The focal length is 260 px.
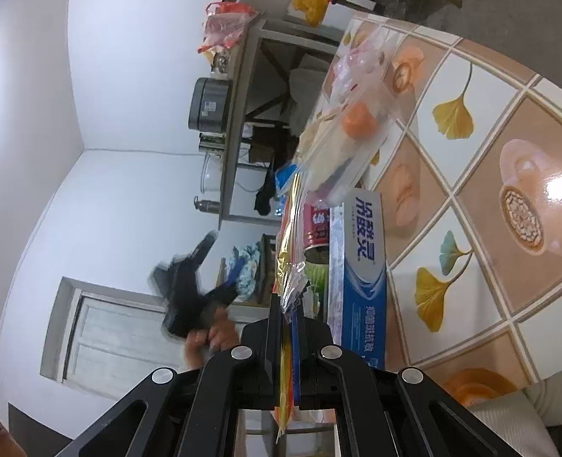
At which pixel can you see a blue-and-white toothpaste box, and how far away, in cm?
(360, 266), 23.2 cm

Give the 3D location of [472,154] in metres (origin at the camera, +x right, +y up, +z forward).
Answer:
(0.126, 0.052, 0.134)

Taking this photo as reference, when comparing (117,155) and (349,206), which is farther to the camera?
(117,155)

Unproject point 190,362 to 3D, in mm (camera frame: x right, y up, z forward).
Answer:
(-137, -194, 329)

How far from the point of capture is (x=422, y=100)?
7.44 inches

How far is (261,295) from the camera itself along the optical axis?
1697 millimetres

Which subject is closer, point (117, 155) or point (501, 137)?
point (501, 137)

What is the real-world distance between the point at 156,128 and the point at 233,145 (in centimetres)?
177.5

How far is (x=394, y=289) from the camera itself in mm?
213

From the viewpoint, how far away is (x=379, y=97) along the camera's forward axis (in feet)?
0.85

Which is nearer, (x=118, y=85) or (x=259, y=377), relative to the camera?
(x=259, y=377)

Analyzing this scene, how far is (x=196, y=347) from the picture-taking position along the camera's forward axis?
1.083 ft

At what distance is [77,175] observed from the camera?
2227 millimetres

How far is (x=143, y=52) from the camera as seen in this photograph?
166.9cm

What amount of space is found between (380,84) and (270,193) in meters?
1.35

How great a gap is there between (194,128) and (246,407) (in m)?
1.26

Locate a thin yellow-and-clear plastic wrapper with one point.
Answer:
(291, 232)

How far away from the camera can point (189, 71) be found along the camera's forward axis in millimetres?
1902

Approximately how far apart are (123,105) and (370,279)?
9.293 ft
